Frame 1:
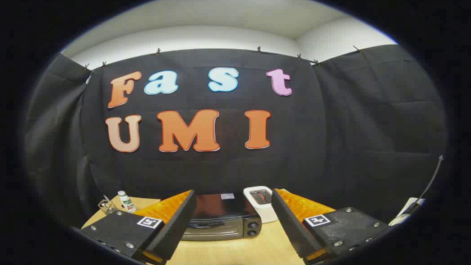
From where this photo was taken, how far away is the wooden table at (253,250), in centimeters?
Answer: 36.2
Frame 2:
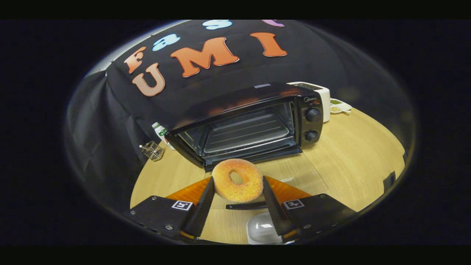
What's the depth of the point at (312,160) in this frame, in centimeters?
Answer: 25.8
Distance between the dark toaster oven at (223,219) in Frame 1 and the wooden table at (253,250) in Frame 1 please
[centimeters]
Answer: 19.3
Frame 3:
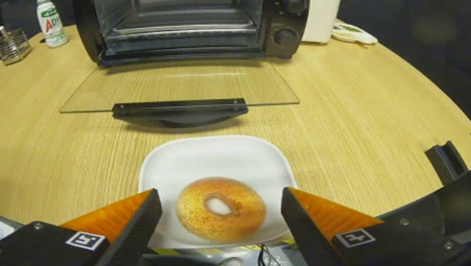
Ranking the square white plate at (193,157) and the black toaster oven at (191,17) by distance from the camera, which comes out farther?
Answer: black toaster oven
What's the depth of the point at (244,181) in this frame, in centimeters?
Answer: 21.2
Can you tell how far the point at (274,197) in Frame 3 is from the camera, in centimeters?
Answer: 20.0
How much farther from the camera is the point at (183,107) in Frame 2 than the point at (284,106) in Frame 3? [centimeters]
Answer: 48.5
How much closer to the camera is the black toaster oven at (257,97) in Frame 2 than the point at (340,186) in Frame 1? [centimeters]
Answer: 62.8
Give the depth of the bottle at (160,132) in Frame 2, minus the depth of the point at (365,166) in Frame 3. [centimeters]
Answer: 27.4
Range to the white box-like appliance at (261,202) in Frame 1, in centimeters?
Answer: 58.3
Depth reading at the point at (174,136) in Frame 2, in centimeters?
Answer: 25.7
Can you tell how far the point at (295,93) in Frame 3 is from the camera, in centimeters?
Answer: 32.3
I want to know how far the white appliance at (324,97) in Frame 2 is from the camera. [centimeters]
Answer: 29.9
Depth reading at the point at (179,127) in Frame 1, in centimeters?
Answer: 83.8
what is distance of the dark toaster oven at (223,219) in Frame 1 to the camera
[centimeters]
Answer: 42.4
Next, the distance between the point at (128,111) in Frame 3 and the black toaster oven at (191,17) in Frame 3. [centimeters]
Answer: 28.2
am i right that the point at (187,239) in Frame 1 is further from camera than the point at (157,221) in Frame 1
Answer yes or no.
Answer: Yes
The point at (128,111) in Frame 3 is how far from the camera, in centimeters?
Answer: 22.7
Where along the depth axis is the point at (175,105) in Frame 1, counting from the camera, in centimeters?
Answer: 84.2
